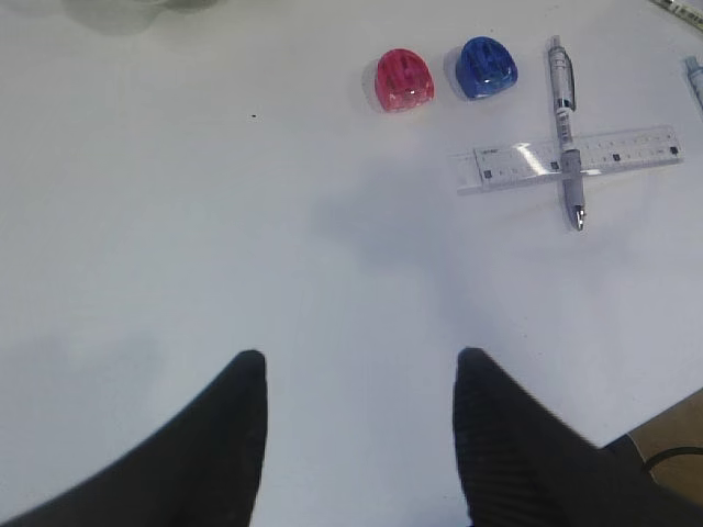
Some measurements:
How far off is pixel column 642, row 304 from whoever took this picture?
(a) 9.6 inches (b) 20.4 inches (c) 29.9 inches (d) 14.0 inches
d
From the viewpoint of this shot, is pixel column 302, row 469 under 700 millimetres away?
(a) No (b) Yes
b
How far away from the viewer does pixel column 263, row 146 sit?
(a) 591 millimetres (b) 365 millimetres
b
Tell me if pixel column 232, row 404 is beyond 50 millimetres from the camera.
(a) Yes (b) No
a
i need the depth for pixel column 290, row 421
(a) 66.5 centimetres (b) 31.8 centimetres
b
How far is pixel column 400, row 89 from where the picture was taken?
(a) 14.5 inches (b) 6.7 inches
a
